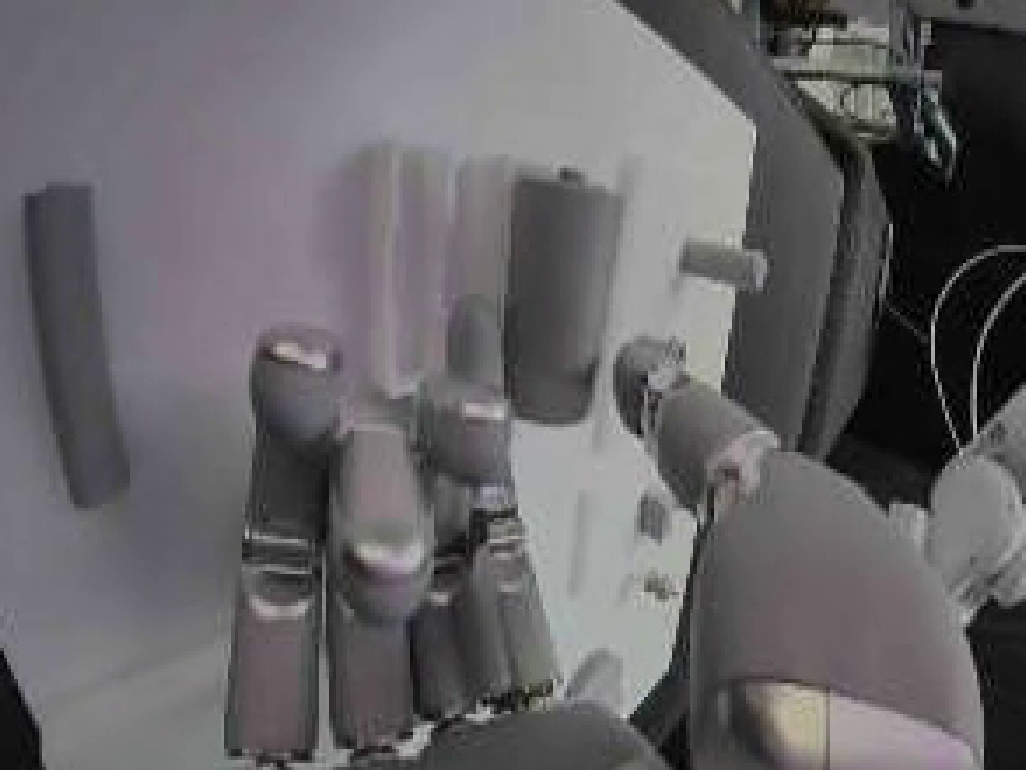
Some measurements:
Edge to edge, the grey cylinder spans 1.3 in.
From the viewpoint of this photo, the grey cylinder is 5.3 in away.
